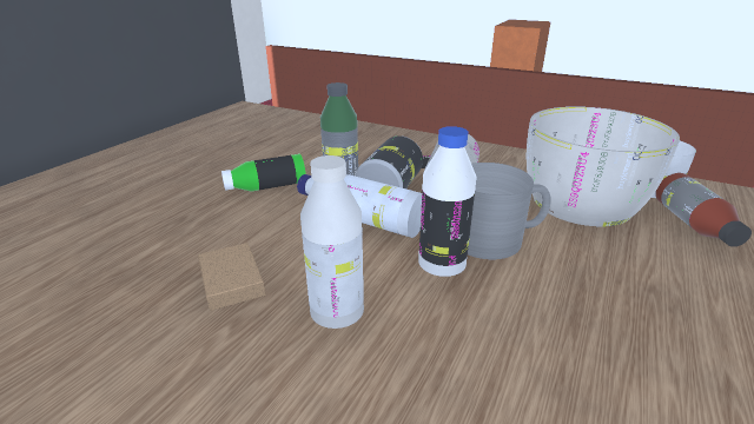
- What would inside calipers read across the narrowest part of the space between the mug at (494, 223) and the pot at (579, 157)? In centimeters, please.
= 4.1
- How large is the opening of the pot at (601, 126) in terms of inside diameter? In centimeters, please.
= 17.9
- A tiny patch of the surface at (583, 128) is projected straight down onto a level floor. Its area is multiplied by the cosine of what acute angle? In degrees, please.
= 86
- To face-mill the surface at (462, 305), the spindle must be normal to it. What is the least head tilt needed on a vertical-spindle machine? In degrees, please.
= 0
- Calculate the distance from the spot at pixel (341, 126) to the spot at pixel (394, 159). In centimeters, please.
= 9.7
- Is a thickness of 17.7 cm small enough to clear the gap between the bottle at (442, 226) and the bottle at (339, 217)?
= No.
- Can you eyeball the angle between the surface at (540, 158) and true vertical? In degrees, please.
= 4
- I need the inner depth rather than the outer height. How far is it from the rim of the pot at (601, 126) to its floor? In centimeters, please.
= 11.5
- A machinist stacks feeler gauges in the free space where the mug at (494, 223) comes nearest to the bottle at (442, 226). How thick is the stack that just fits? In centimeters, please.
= 0.5
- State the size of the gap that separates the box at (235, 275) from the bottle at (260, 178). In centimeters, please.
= 16.1
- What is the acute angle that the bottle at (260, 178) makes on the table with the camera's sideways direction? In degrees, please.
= 22
